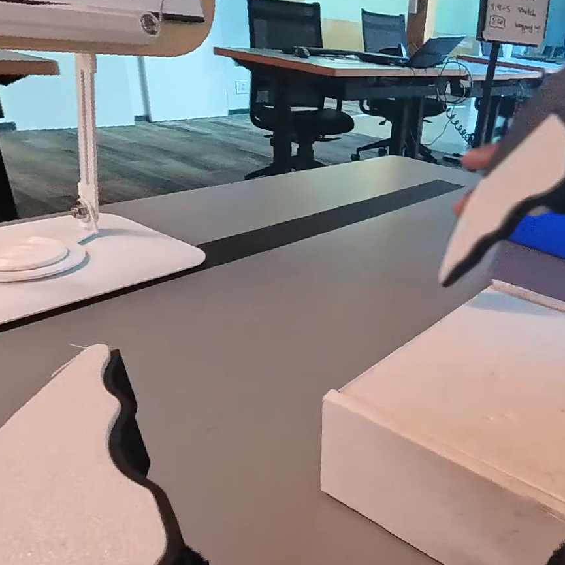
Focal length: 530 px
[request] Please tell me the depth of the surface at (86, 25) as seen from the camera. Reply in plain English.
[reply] The camera is separated from the surface at (86, 25) by 0.378 metres.
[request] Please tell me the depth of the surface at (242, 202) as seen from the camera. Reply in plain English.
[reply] The camera is separated from the surface at (242, 202) by 0.622 metres.
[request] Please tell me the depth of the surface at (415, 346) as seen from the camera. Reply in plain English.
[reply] The camera is separated from the surface at (415, 346) by 0.226 metres.
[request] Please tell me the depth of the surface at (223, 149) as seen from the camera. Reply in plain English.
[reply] The camera is separated from the surface at (223, 149) by 4.478 metres.
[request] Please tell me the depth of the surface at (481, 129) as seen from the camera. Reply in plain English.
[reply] The camera is separated from the surface at (481, 129) by 1.774 metres.
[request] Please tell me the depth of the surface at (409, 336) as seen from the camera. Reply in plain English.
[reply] The camera is separated from the surface at (409, 336) by 0.345 metres.
